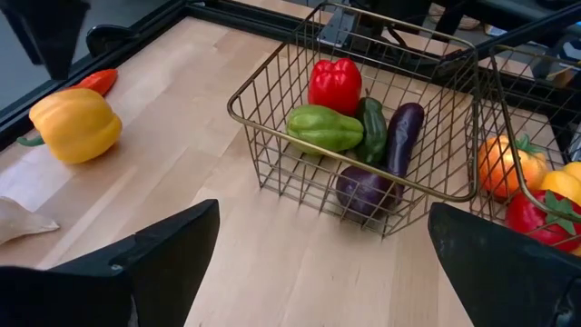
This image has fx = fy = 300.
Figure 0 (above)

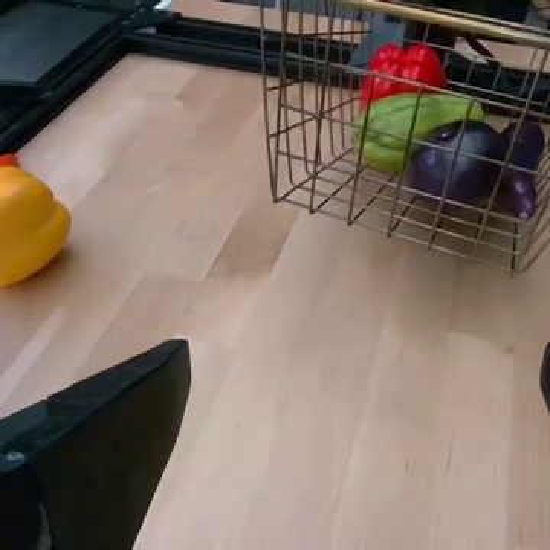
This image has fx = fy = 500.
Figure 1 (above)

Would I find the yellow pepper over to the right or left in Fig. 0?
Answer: left
